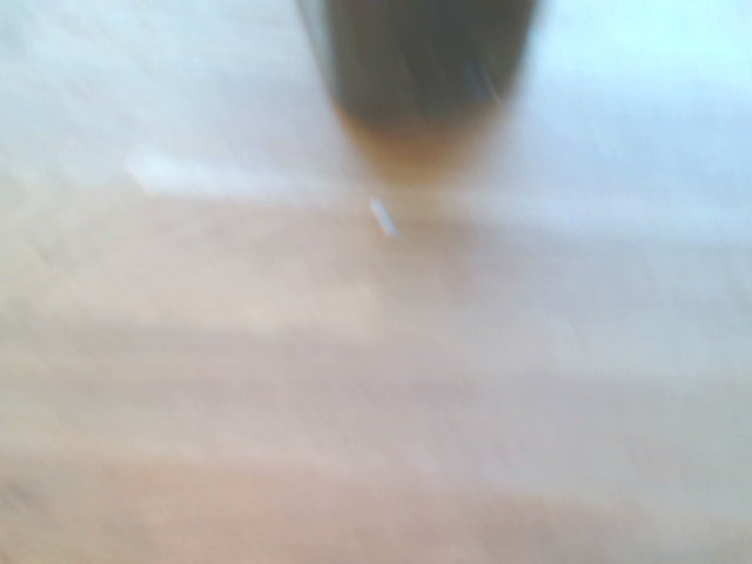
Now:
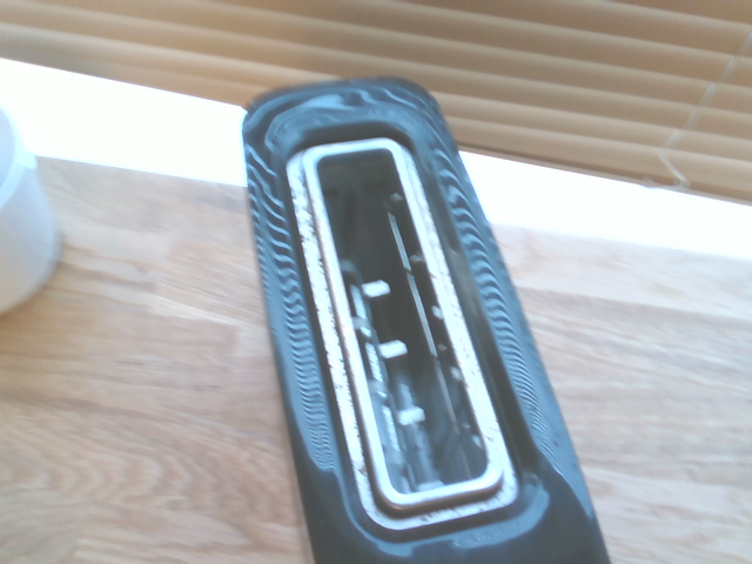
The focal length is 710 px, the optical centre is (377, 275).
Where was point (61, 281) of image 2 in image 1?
out of view
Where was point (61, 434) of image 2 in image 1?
out of view
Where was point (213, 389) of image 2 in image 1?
out of view
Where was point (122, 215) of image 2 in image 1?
out of view
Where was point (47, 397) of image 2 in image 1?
out of view
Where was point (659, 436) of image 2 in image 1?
out of view
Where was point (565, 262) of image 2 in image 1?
out of view
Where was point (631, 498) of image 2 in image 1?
out of view
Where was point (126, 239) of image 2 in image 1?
out of view
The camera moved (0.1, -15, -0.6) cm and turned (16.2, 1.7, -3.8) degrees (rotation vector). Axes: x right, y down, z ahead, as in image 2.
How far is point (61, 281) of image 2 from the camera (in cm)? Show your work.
Match in image 1: out of view, so can't triangulate
Depth by eye: about 39.4 cm
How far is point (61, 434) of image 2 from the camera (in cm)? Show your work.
Match in image 1: out of view, so can't triangulate
Depth by eye: about 35.5 cm
